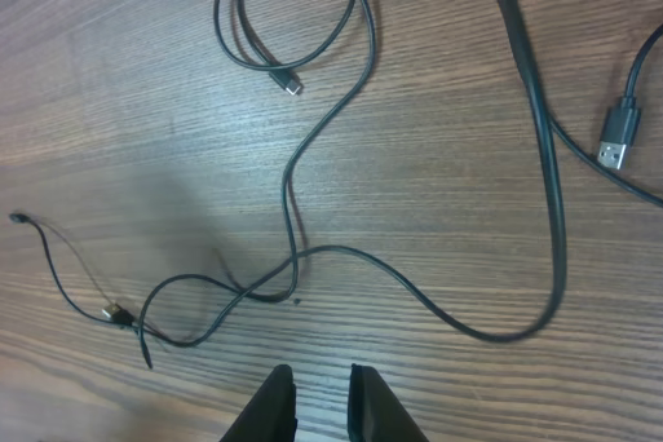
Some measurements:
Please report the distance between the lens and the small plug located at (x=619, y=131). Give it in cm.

Around 20.5 cm.

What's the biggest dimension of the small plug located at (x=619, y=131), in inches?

It comes to about 1.3 in.

